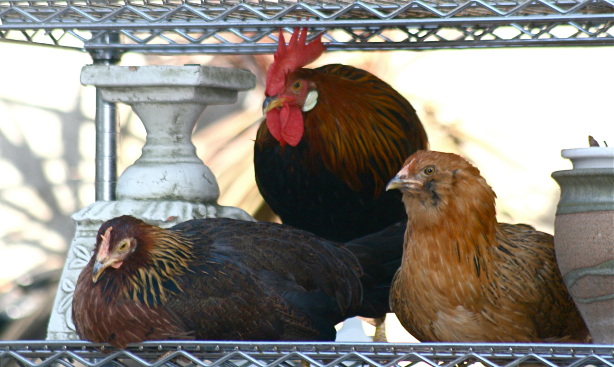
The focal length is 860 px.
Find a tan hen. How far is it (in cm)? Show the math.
Pixel: (473, 263)
Edge pixels: (398, 175), (539, 340)
Span in the image = √((539 − 398)² + (340 − 175)²) = 217 px
True span ≈ 24.0 cm
Depth = focal length × true span ÷ span in the image = 860 × 24.0 ÷ 217 = 95.1 cm
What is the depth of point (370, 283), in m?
1.12
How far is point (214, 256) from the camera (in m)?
0.98
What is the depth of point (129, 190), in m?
1.12
